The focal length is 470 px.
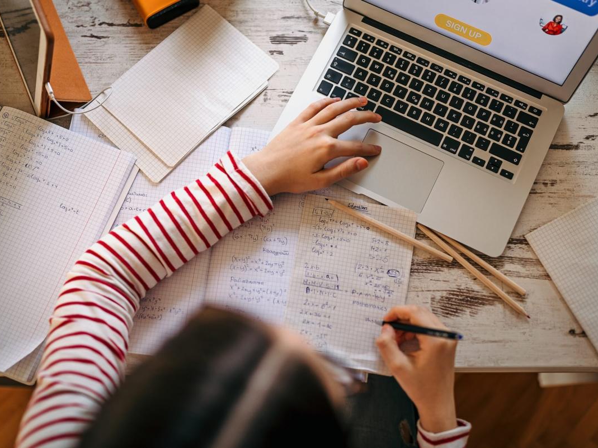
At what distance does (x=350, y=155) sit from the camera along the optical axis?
2.43 feet

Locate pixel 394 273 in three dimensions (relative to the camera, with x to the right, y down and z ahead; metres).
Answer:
(0.15, 0.08, 0.72)

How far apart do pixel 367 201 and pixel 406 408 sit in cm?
38

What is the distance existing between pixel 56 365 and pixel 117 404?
0.67ft

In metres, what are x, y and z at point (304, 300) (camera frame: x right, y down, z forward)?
(0.01, 0.12, 0.71)

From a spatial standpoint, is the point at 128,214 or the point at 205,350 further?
the point at 128,214

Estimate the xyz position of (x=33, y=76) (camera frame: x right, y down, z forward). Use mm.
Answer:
(-409, -227, 741)

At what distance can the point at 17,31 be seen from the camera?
755 mm

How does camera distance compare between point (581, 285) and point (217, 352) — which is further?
point (581, 285)

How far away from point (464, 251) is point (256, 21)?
54 centimetres

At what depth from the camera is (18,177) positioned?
742 mm

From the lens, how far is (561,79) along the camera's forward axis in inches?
28.3

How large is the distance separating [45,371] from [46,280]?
141 mm

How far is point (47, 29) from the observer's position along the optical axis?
603 mm

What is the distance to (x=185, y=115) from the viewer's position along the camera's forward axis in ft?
2.58

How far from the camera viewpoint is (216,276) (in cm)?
72

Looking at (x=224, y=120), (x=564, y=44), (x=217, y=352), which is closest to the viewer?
(x=217, y=352)

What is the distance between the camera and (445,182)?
74 cm

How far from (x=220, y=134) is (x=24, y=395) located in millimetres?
936

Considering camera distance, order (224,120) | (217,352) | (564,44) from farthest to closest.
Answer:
(224,120)
(564,44)
(217,352)

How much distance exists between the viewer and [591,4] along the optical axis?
2.00ft

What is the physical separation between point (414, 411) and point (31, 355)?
62 centimetres
